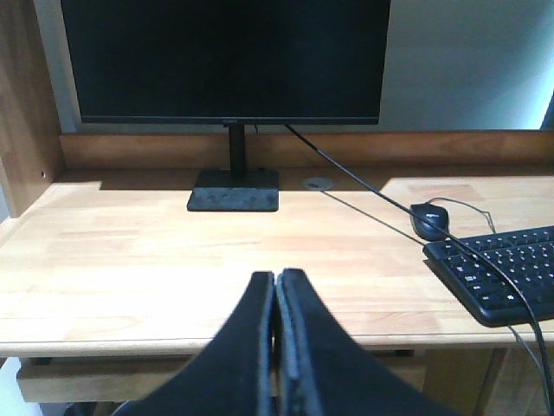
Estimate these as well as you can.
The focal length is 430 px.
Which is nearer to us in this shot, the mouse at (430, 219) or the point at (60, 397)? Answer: point at (60, 397)
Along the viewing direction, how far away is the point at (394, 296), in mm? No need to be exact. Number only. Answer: 597
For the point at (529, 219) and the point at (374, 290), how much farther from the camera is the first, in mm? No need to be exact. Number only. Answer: 182
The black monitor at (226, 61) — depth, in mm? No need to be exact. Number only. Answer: 740
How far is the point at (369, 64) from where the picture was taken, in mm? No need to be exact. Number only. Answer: 743
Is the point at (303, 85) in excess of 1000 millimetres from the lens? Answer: no
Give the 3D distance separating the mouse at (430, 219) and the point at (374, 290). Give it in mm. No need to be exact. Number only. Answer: 201
